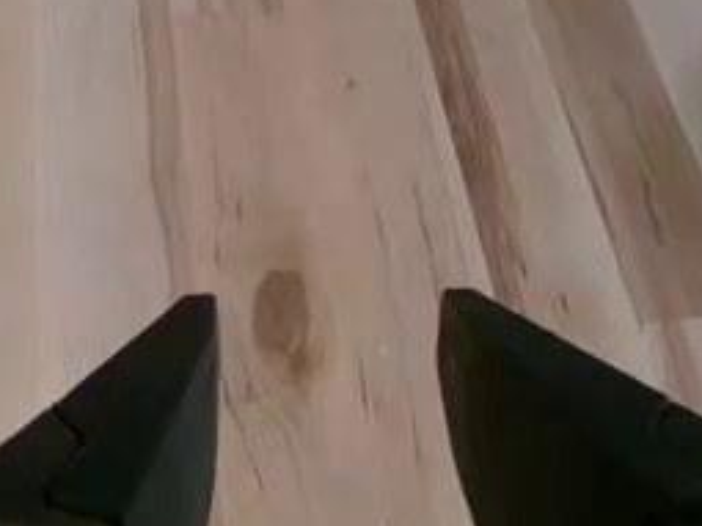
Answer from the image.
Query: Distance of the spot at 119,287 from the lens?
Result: 9.5 in
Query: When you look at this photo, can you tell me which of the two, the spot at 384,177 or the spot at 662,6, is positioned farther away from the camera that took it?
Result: the spot at 662,6
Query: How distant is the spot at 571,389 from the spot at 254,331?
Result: 6.8 in
